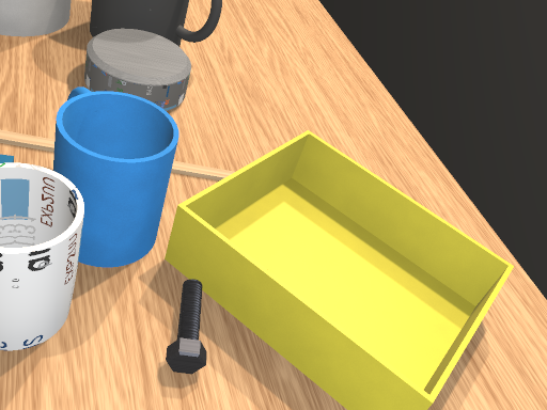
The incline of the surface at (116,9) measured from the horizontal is 90°.
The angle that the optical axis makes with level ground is 39°.
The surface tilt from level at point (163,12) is 90°.
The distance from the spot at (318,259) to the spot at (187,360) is 133 millimetres.
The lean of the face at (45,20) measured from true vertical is 1°.
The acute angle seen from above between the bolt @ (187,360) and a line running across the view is 88°.
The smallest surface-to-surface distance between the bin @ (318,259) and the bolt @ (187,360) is 5 millimetres.
